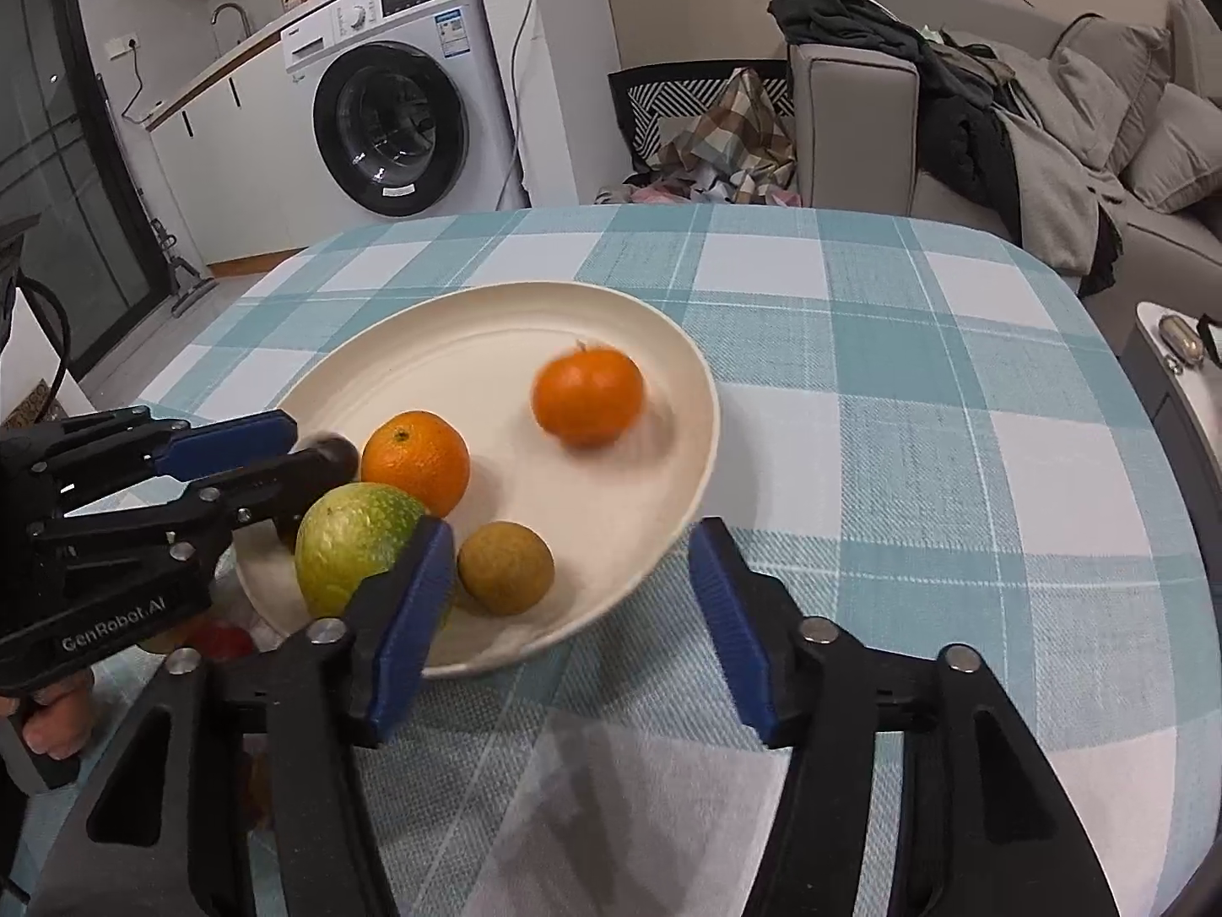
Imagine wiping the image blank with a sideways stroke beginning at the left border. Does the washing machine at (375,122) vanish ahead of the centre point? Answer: Yes
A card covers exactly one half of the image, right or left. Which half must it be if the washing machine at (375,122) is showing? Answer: Right
